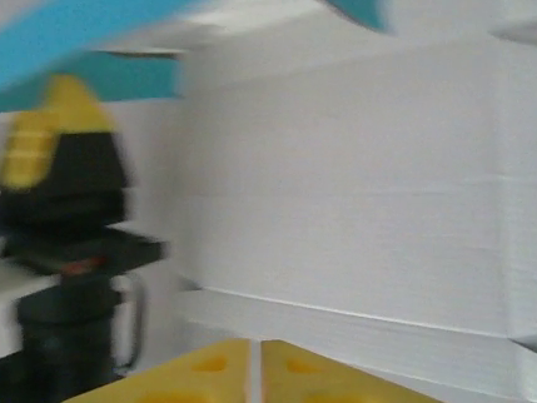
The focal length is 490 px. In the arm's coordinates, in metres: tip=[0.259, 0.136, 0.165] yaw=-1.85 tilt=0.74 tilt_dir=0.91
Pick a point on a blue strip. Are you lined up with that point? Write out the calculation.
Blue strip: at (80, 21)
Going straight down, the gripper lands at: (487, 208)
Error right in the picture ≈ -0.084 m
Error up in the picture ≈ 0.069 m
Picture right, in the arm's axes = (cos(yaw), sin(yaw)) = (cos(-1.85), sin(-1.85)) = (-0.276, -0.961)
Picture up, in the arm's axes = (-sin(yaw), cos(yaw)) = (0.961, -0.276)
Move = error right × picture right + error up × picture up = -0.084 × (-0.276, -0.961) + 0.069 × (0.961, -0.276) = (0.089, 0.062) m
Goal = tip + move = (0.259, 0.136) + (0.089, 0.062) = (0.348, 0.198) m
Distance to move = √(0.089² + 0.062²) = 0.108 m
Lined up (within 0.02 m)? 0.108 ≥ 0.02, so no
